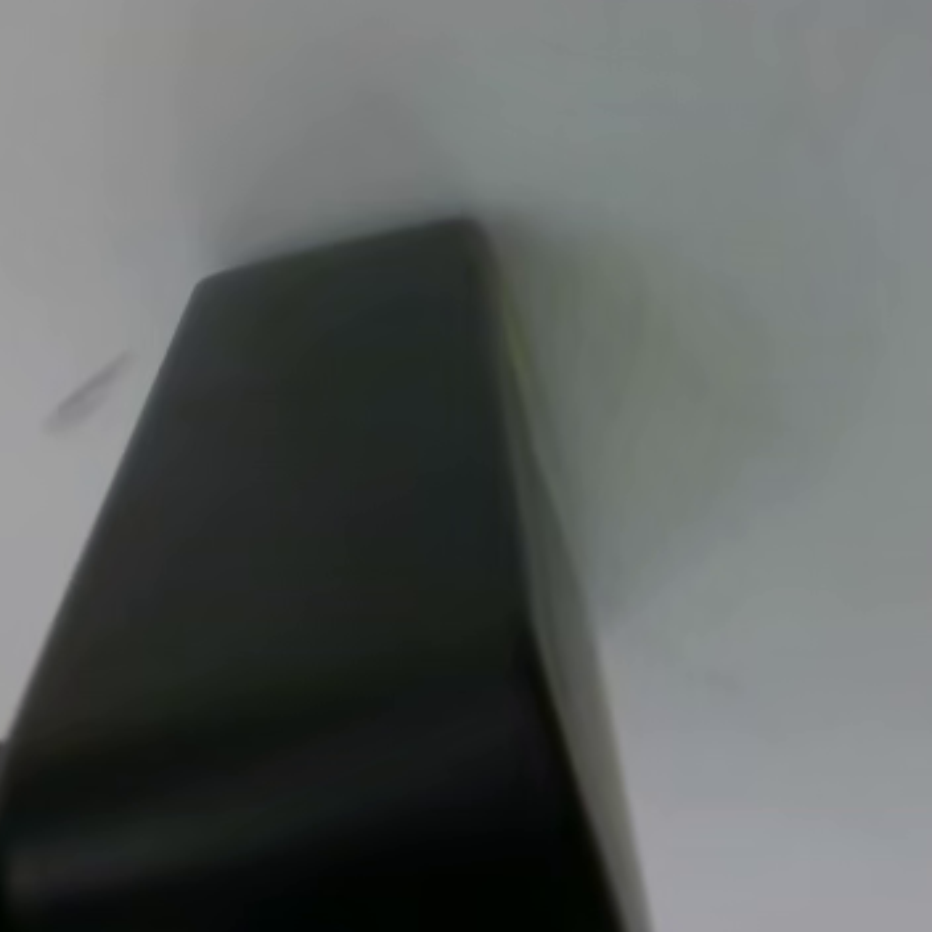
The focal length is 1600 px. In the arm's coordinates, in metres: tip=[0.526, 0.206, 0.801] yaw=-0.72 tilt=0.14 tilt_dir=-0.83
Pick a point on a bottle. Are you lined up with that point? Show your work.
Bottle: pixel (324, 615)
Where the gripper would land: (548, 373)
Offset right in the image ≈ -0.022 m
Offset up in the image ≈ 0.025 m (as if seen from straight overhead; perspective puts the point's pixel below the landing spot)
Image right, in the arm's axes = (cos(yaw), sin(yaw)) = (cos(-0.72), sin(-0.72)) = (0.752, -0.659)
Image up, in the arm's axes = (-sin(yaw), cos(yaw)) = (0.659, 0.752)
Move = offset right × image right + offset up × image up = -0.022 × (0.752, -0.659) + 0.025 × (0.659, 0.752) = (0.000, 0.033) m
Goal = tip + move = (0.526, 0.206) + (0.000, 0.033) = (0.526, 0.239) m
Distance to move = √(0.000² + 0.033²) = 0.033 m
Lined up (within 0.02 m)? 0.033 ≥ 0.02, so no
